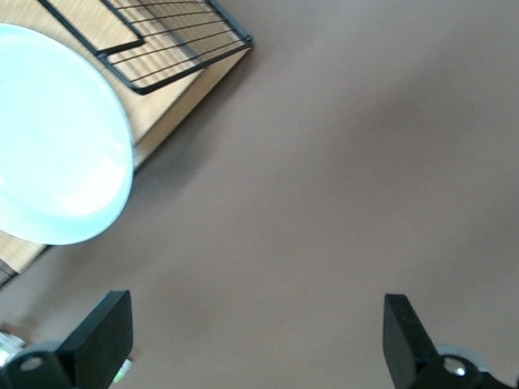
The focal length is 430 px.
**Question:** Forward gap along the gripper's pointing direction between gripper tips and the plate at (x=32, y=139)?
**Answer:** About 19.9 centimeters.

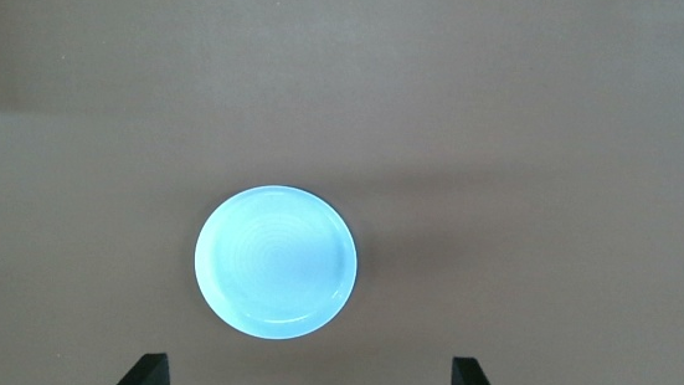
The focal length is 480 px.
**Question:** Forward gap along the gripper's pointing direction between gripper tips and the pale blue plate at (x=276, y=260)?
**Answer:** About 39.7 centimeters.

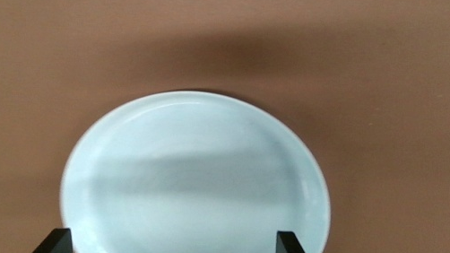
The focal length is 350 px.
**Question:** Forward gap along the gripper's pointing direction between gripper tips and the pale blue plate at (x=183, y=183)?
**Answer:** About 8.6 centimeters.

